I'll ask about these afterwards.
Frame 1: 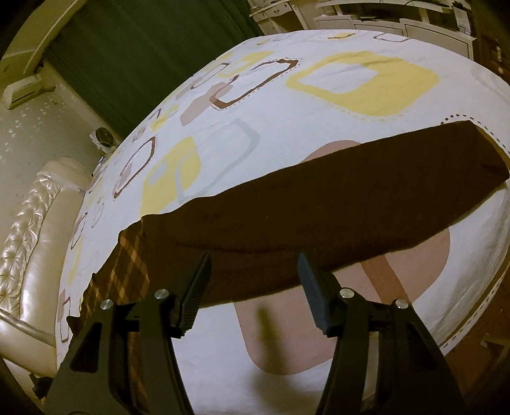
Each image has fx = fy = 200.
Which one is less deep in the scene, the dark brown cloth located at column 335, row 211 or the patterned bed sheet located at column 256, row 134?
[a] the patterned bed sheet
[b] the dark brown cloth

[b] the dark brown cloth

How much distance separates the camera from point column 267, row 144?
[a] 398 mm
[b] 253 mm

[b] 253 mm

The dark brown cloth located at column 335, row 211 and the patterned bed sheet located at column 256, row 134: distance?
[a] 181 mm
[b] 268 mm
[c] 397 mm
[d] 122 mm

[a] 181 mm

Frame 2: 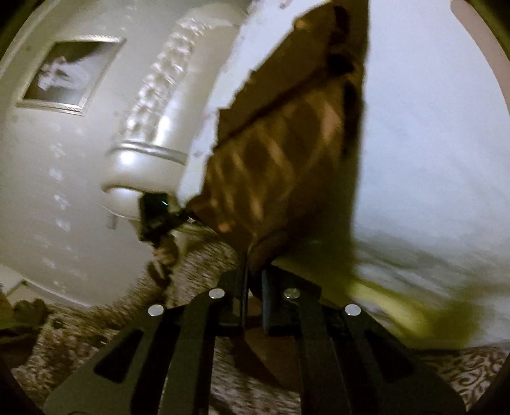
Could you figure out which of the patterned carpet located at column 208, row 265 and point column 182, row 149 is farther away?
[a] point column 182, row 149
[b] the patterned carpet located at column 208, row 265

[a] point column 182, row 149

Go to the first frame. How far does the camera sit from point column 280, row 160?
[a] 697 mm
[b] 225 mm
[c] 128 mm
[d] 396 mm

[b] 225 mm

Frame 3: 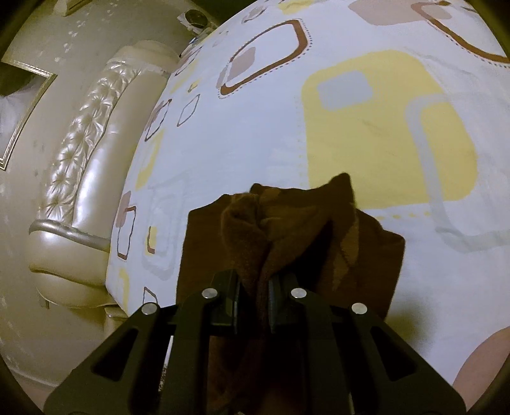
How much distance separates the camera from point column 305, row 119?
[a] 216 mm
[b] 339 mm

[a] 216 mm

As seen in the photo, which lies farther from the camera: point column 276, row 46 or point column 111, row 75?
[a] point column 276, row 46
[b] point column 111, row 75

[b] point column 111, row 75

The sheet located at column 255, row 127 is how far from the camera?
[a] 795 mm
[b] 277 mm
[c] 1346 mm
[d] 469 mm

[b] 277 mm

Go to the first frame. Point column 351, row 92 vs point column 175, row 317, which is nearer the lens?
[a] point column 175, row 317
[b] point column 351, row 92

[a] point column 175, row 317

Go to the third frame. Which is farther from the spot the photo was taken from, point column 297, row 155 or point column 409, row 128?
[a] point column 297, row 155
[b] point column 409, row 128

[a] point column 297, row 155

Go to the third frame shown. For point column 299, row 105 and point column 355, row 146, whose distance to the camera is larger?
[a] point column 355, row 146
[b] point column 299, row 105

[b] point column 299, row 105

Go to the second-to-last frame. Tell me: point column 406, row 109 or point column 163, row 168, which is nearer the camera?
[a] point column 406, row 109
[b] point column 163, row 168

[a] point column 406, row 109

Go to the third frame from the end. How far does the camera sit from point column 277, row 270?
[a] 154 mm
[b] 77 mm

[a] 154 mm

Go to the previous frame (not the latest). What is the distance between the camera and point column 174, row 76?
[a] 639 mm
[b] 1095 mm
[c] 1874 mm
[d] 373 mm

[b] 1095 mm

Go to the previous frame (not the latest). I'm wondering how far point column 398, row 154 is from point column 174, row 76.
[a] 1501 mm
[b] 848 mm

[a] 1501 mm

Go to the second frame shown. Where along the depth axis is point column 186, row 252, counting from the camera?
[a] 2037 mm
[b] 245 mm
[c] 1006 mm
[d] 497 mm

[d] 497 mm

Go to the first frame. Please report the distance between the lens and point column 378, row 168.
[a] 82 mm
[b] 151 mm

[b] 151 mm

